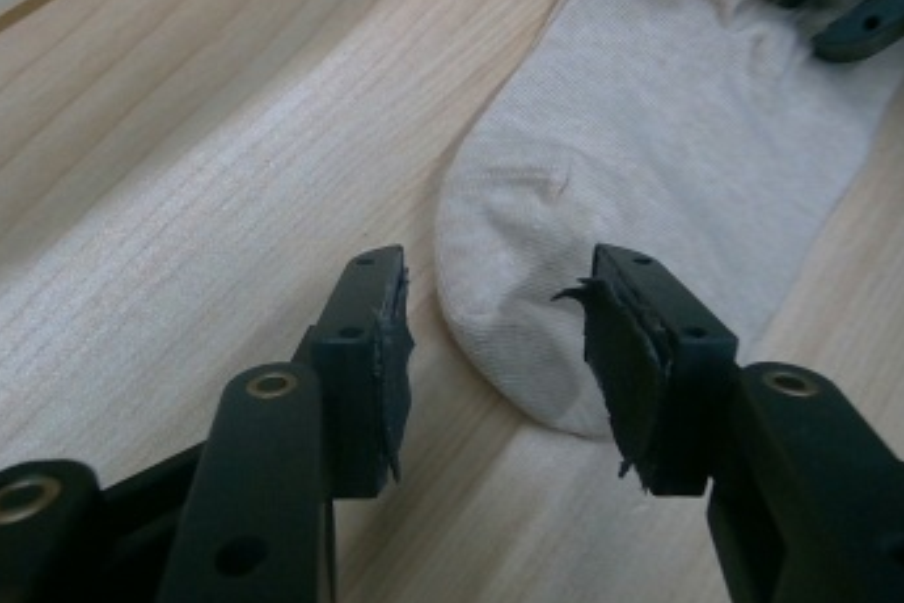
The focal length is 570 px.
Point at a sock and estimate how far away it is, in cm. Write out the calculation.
Position in the image: (669, 140)
Edges: (500, 95), (797, 267)
Size in the image = sqrt((797 - 500)^2 + (267 - 95)^2) = 343 px
Physical size: about 8.5 cm
Depth = focal length * physical size / size in the image = 570 * 8.5 / 343 = 14.1 cm
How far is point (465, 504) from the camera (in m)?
0.11
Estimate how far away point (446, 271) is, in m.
0.12
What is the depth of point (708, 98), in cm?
14.8
